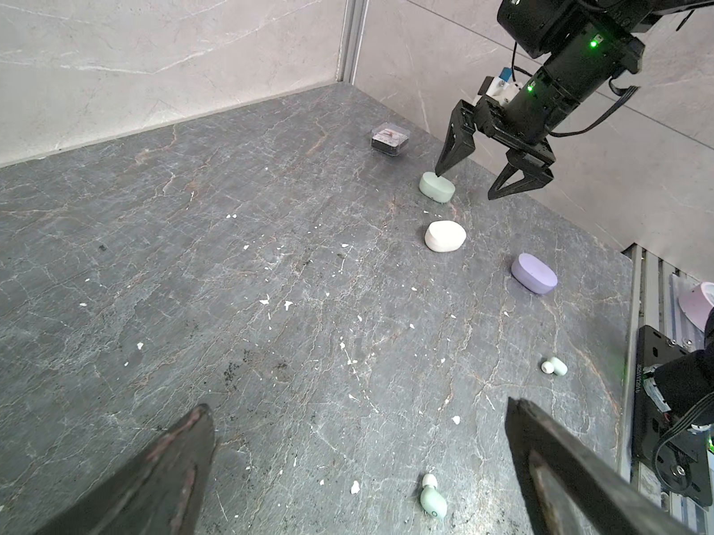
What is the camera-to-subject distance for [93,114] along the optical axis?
41.8 centimetres

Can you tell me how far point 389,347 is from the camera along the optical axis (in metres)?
0.328

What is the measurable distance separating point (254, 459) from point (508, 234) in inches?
18.19

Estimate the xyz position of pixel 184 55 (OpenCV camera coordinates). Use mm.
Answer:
(-271, -312, 463)

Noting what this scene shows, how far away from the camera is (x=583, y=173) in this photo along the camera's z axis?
55.8 cm

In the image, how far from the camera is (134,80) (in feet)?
1.415

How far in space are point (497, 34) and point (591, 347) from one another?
52.8 centimetres

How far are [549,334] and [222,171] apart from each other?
19.49 inches

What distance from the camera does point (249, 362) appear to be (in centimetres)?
28.9

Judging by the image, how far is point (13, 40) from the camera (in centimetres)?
32.9

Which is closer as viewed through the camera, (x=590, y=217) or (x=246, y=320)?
(x=246, y=320)

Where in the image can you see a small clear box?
(390,139)

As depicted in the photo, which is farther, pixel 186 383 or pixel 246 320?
pixel 246 320

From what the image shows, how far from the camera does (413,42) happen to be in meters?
0.634

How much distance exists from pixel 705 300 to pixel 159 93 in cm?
88.9

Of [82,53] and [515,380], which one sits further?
[82,53]

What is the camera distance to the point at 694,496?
0.295 meters

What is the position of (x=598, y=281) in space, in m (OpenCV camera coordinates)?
(0.390, 0.020, 0.474)
